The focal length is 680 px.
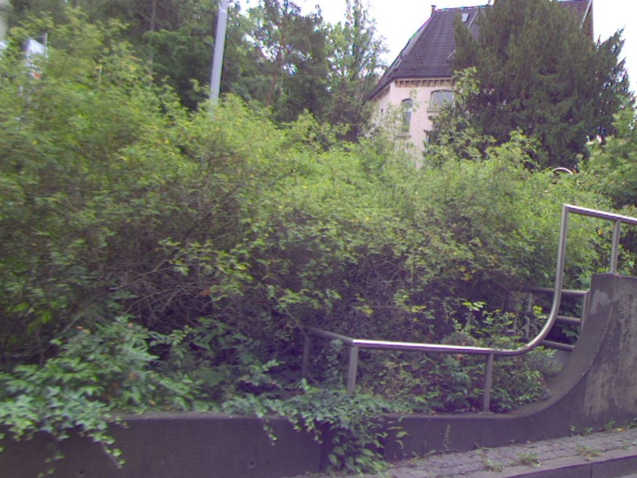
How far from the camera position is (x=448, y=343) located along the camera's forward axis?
16.2ft

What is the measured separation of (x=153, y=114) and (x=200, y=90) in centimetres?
187

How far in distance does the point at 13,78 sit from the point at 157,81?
1.12 metres

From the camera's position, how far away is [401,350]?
5471 mm

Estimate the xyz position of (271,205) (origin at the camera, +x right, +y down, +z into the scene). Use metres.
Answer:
(-0.35, -0.25, 5.56)

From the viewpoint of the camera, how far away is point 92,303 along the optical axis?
472cm

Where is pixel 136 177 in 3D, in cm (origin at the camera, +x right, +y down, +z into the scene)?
(-121, -40, 494)

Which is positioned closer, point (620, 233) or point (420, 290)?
point (420, 290)

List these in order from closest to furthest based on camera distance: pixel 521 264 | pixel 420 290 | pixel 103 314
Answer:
pixel 103 314 → pixel 420 290 → pixel 521 264

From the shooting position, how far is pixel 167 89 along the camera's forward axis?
6308 millimetres

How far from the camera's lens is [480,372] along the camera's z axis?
500cm

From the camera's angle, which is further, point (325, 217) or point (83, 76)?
point (83, 76)

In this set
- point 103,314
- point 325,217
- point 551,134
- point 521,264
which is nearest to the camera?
point 103,314

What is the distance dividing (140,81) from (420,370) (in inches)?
132

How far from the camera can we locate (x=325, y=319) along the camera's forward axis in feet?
18.3

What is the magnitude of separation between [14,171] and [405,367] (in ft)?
10.7

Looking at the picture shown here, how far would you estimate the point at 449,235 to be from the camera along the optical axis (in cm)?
615

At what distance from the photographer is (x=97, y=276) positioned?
16.6 feet

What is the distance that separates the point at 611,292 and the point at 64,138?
188 inches

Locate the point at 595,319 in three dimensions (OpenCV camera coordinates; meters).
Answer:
(2.29, 0.64, 5.31)

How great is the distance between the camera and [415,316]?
5.46 m

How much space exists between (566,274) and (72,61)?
580 centimetres
